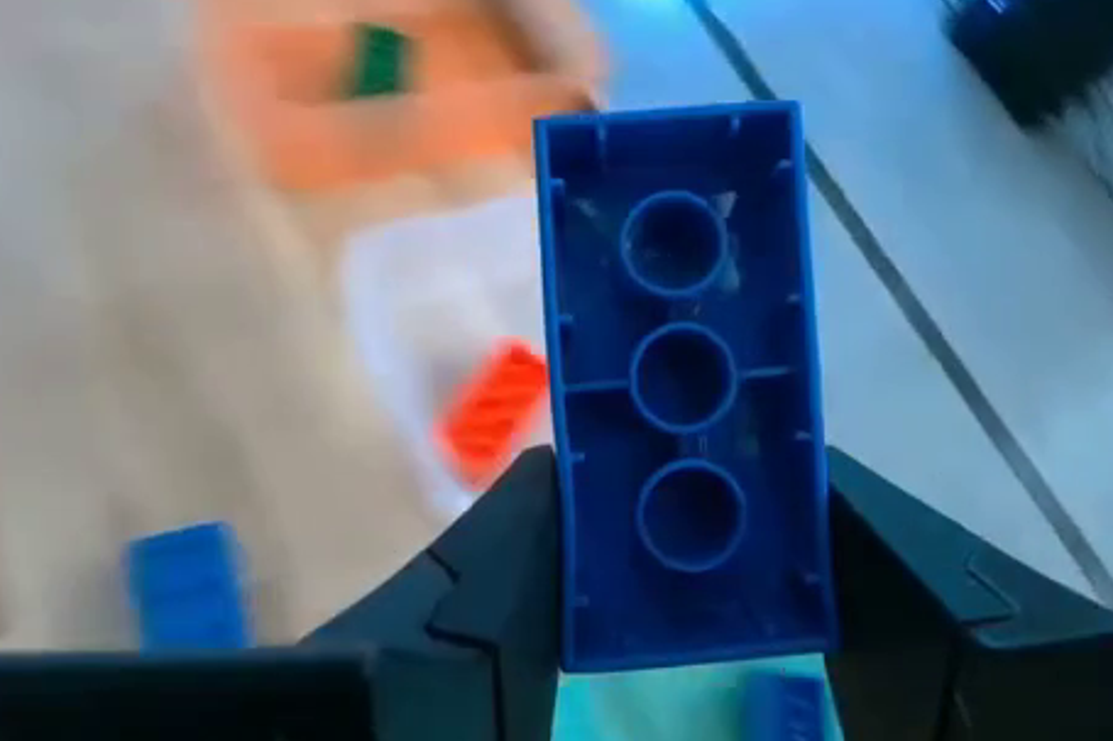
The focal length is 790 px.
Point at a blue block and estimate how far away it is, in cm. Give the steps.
Location: (673, 184)
Opposite edges: (665, 111), (700, 660)
Span in pixels = √((700 − 665)² + (660 − 111)²) = 550 px
True span ≈ 6.4 cm
Depth = focal length × true span ÷ span in pixels = 790 × 6.4 ÷ 550 = 9.2 cm
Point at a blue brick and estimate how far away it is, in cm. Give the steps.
Location: (788, 727)
Opposite edges: (747, 728), (823, 728)
Span in pixels = 823 − 747 = 76 px
True span ≈ 3.3 cm
Depth = focal length × true span ÷ span in pixels = 790 × 3.3 ÷ 76 = 34.3 cm
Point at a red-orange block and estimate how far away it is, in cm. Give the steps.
Location: (500, 402)
Opposite edges: (455, 466), (537, 353)
Span in pixels = √((537 − 455)² + (466 − 353)²) = 140 px
True span ≈ 6.5 cm
Depth = focal length × true span ÷ span in pixels = 790 × 6.5 ÷ 140 = 36.7 cm
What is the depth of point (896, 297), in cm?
188.1
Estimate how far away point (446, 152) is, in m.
0.42
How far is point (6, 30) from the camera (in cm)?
37.0
